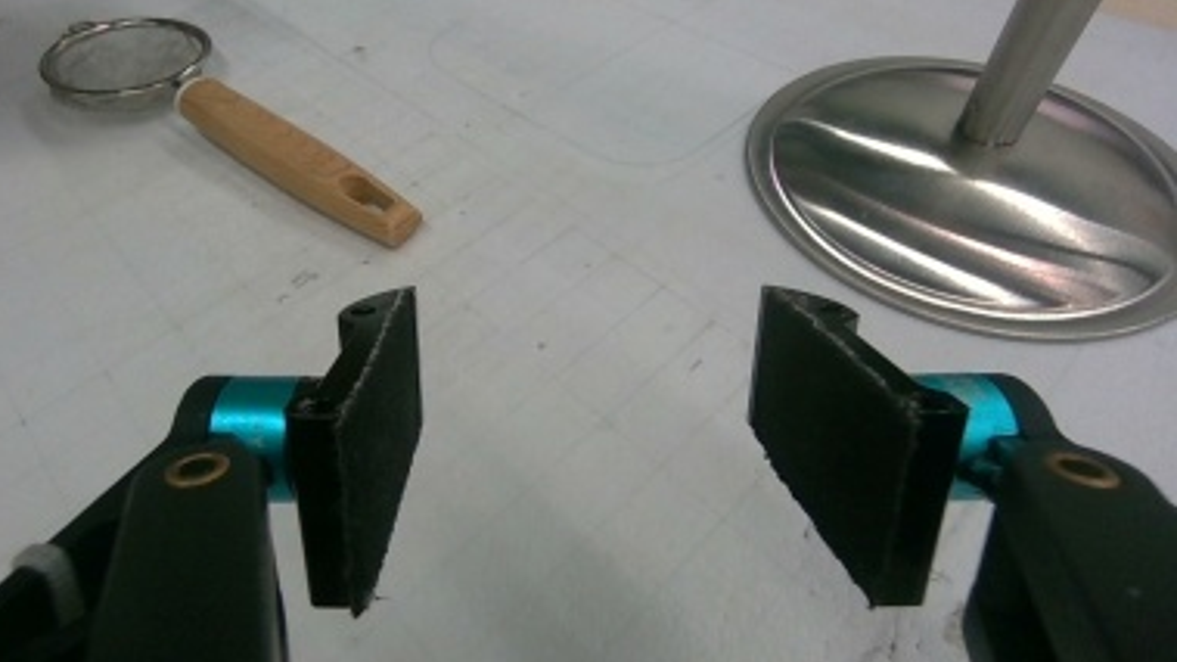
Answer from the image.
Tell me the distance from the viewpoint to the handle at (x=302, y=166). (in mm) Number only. 237
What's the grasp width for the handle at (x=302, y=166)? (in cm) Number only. 2.1
